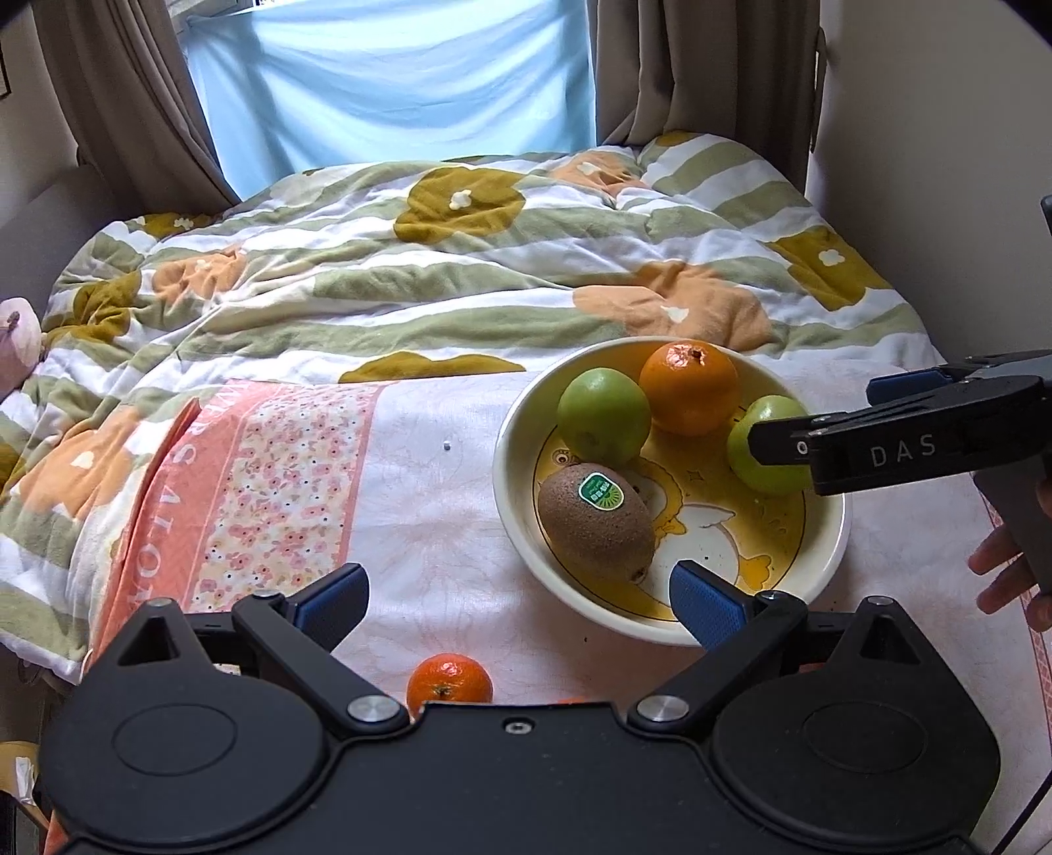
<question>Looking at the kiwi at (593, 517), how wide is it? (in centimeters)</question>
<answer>roughly 4.8 cm</answer>
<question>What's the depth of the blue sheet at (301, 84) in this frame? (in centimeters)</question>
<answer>I'd estimate 101.7 cm.</answer>
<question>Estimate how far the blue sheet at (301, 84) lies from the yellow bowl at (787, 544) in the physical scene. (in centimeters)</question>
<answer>Approximately 158.2 cm.</answer>
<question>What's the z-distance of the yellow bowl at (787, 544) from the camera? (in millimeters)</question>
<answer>Depth: 239 mm.</answer>
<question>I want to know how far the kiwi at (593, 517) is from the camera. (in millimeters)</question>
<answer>That's 222 mm.</answer>
